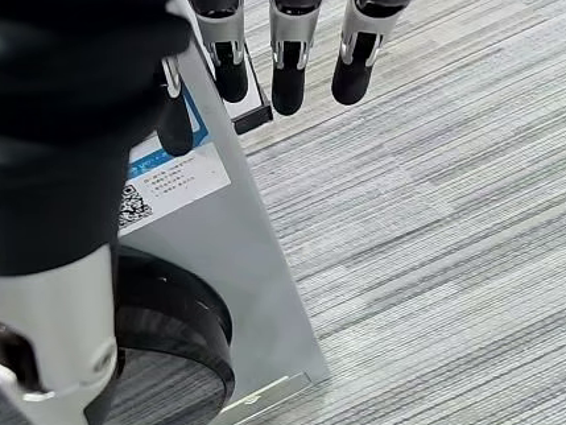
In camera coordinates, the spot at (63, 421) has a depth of 3.8 in.
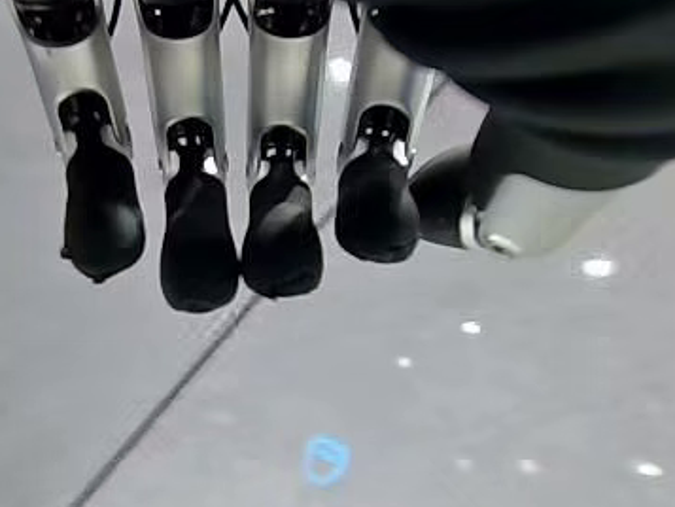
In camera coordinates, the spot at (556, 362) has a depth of 28.0 in.
